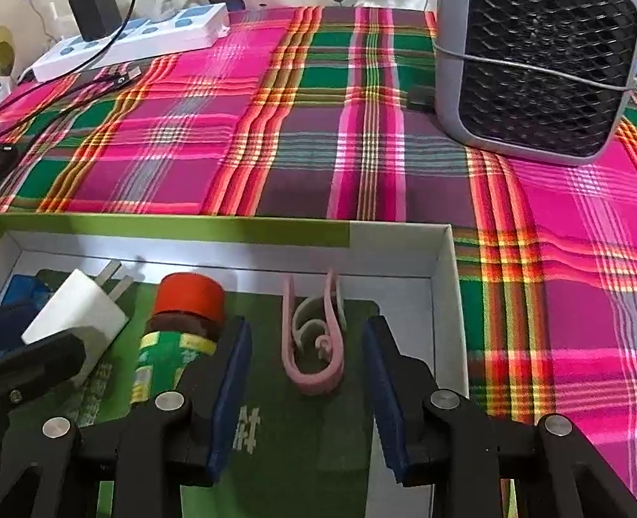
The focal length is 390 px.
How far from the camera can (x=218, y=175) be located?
211mm

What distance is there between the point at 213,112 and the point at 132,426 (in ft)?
0.758

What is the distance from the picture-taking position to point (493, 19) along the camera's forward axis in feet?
0.462

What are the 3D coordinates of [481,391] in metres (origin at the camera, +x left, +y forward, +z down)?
(-0.063, 0.133, 0.051)

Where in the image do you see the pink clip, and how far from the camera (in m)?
[314,341], 0.142 m

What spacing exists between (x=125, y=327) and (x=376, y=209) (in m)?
0.132

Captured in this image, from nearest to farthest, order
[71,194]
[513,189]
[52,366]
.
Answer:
1. [52,366]
2. [513,189]
3. [71,194]

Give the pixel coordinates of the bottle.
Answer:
(180, 316)

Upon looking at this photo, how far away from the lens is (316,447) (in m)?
0.126

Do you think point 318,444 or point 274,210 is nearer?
point 318,444

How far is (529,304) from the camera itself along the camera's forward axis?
151mm

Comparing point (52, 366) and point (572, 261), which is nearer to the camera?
point (52, 366)

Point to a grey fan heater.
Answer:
[536,48]

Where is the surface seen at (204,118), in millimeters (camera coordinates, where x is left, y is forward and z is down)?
(79, 246, -96)

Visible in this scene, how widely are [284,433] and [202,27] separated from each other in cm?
34.9

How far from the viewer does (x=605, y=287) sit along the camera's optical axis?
15.1 cm

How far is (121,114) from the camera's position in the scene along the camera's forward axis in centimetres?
26.5

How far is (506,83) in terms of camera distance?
0.163 meters

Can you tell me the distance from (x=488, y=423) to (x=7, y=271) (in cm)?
24.6

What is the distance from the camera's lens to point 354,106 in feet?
0.790
